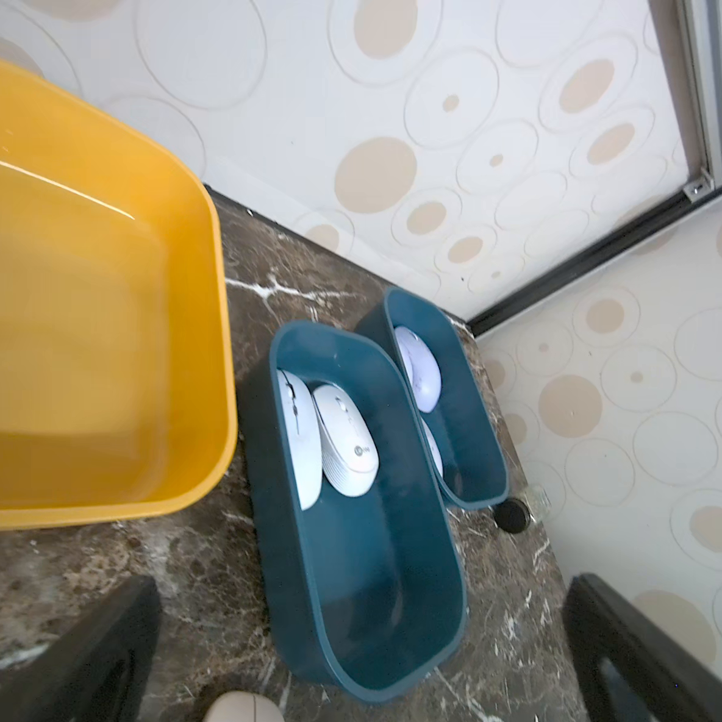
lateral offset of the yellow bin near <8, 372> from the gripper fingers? 19.2 centimeters to the left
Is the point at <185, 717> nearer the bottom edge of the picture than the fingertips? Yes
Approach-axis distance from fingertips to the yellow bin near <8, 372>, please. Approx. 13.6 centimeters
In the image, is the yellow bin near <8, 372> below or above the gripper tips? Above
